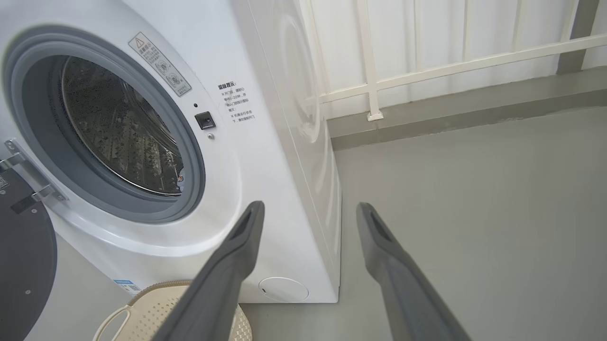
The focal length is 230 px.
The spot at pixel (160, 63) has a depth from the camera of 27.4cm.
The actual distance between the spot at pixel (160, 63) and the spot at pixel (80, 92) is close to 31.3cm.
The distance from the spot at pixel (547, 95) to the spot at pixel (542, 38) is 22.3cm.
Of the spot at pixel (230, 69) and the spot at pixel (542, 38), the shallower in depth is the spot at pixel (230, 69).
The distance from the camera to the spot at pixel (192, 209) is 41.7cm.
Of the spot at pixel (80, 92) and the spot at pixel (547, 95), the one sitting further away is the spot at pixel (547, 95).
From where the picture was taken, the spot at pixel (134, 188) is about 49.9cm away.
